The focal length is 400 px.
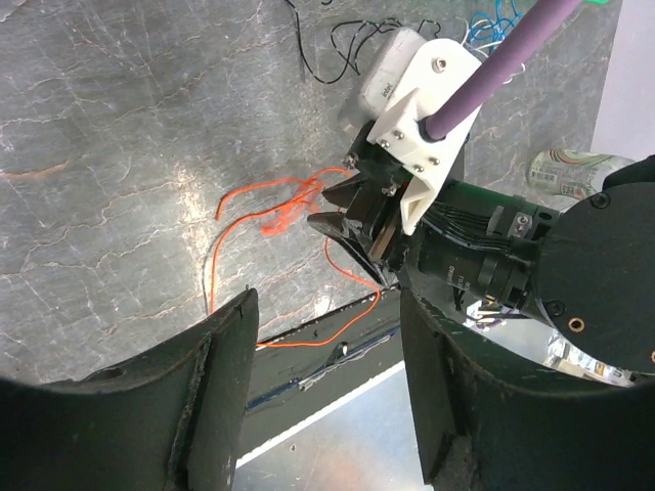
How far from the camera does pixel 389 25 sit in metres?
0.350

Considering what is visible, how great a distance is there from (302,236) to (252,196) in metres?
0.064

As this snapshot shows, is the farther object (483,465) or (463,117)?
(463,117)

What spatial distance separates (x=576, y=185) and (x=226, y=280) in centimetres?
46.4

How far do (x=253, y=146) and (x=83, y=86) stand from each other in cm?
11.5

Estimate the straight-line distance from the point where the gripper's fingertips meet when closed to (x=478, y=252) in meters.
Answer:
0.090

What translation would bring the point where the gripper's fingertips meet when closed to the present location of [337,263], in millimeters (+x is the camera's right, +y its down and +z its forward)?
(6, -3, 249)

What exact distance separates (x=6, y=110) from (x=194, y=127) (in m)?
0.102

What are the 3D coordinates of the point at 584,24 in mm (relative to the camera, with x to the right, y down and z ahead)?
(345, -306, 546)

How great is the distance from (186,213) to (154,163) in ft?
0.138

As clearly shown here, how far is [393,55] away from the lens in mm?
140

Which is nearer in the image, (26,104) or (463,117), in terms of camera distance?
(463,117)

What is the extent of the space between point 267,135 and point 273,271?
117 millimetres

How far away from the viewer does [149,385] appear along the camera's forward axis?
2.57 inches

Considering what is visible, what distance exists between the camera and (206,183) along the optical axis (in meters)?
0.294

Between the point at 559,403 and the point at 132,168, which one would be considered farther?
the point at 132,168

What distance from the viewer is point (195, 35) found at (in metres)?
0.260

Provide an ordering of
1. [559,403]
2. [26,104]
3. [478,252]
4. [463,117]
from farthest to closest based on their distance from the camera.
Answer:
[26,104] > [478,252] > [463,117] > [559,403]

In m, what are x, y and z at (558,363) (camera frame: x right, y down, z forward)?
(0.488, 0.255, 0.865)

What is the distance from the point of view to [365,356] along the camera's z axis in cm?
46.6

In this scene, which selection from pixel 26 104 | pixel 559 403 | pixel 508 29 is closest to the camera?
pixel 559 403

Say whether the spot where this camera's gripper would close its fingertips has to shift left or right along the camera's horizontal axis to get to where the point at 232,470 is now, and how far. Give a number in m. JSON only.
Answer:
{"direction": "left", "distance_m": 0.026}

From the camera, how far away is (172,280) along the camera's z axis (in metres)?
0.301

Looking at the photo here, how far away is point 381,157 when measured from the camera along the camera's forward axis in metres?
0.150

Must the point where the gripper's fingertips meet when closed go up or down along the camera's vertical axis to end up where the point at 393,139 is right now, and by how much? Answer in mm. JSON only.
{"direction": "up", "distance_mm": 56}

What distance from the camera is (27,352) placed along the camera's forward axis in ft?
0.840

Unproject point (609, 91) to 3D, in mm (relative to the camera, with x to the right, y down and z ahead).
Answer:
(450, -253, 648)
